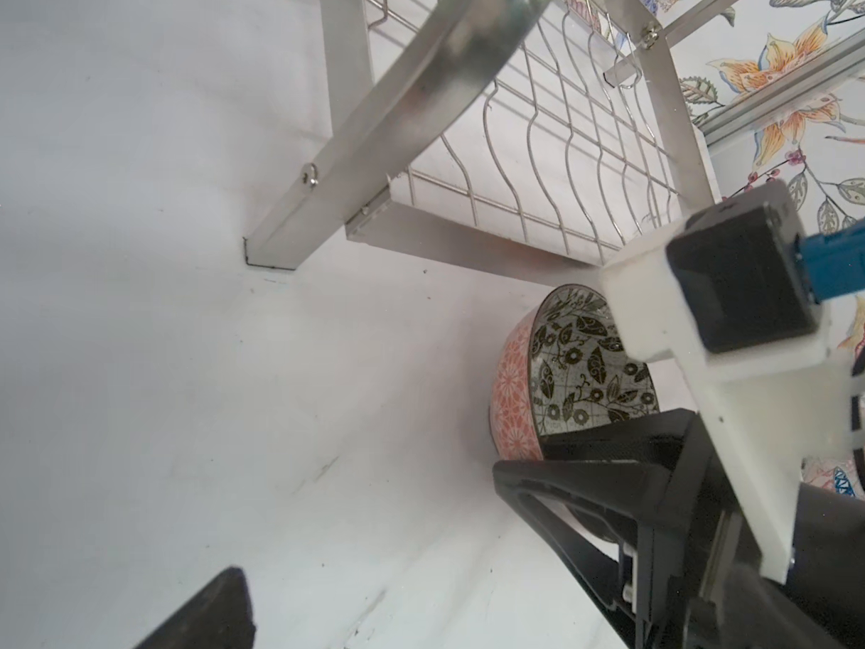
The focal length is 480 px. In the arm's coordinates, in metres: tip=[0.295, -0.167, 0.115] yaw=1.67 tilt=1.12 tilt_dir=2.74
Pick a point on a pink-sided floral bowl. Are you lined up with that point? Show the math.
Pink-sided floral bowl: pixel (580, 366)
Going straight down, the gripper lands at: (272, 584)
Gap right in the picture ≈ 0.123 m
Gap up in the picture ≈ 0.092 m
Picture right, in the arm's axes = (cos(yaw), sin(yaw)) = (cos(1.67), sin(1.67)) = (-0.099, 0.995)
Picture up, in the arm's axes = (-sin(yaw), cos(yaw)) = (-0.995, -0.099)
Move = gap right × picture right + gap up × picture up = 0.123 × (-0.099, 0.995) + 0.092 × (-0.995, -0.099) = (-0.104, 0.113) m
Target = tip + move = (0.295, -0.167) + (-0.104, 0.113) = (0.191, -0.054) m
Length of the move = √((-0.104)² + 0.113²) = 0.154 m
Lined up (within 0.02 m)? 0.154 ≥ 0.02, so no
